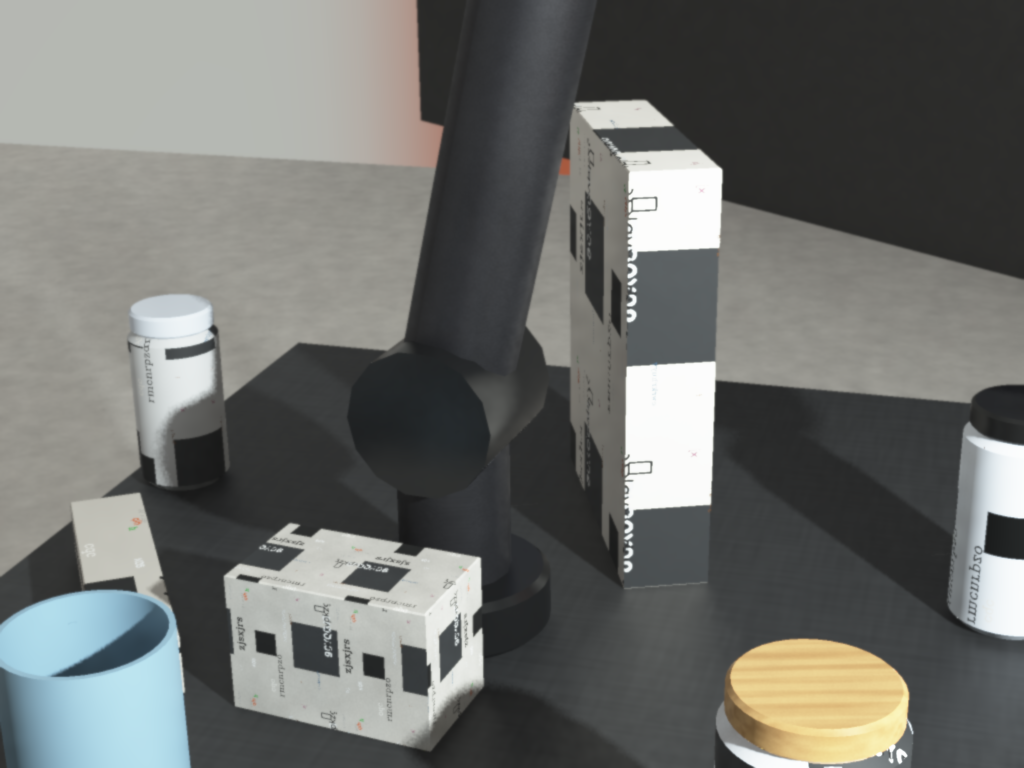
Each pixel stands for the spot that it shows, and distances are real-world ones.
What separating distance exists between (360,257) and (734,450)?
3345 mm

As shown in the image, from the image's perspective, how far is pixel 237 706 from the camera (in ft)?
2.81

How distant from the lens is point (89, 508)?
1010 millimetres

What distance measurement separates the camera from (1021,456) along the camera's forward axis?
34.20 inches

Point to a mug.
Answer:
[96,705]

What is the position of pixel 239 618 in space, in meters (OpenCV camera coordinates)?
(-0.142, 0.122, 0.835)

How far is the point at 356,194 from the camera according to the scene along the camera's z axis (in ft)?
16.79

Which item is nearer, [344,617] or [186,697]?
[344,617]

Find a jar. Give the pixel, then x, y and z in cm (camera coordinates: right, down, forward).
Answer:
(178, 391), at (-22.6, 0.5, 108.8)

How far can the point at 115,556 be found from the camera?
0.95 m

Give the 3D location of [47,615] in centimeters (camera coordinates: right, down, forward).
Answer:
(-22.5, 11.2, 77.6)

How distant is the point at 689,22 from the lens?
4.92 m

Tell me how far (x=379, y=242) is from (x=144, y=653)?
12.589ft

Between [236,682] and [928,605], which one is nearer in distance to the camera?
[236,682]

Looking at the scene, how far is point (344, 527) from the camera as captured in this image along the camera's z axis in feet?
3.48

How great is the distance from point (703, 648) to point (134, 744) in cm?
33.3

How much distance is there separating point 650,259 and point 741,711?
356 mm

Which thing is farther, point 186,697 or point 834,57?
point 834,57

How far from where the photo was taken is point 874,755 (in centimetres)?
59.6
